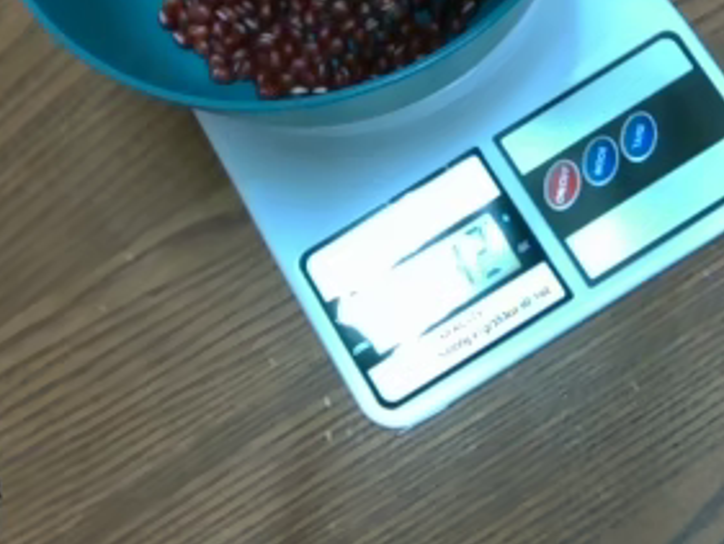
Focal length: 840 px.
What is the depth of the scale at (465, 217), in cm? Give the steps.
Real span: about 15.2 cm
Edges: (287, 280), (702, 46)
Apparent span = sqrt((702 - 287)^2 + (280 - 46)^2) = 476 px
Depth = focal length * real span / apparent span = 840 * 15.2 / 476 = 26.8 cm
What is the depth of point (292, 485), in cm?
26.8
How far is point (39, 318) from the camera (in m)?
0.296
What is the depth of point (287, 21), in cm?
26.1
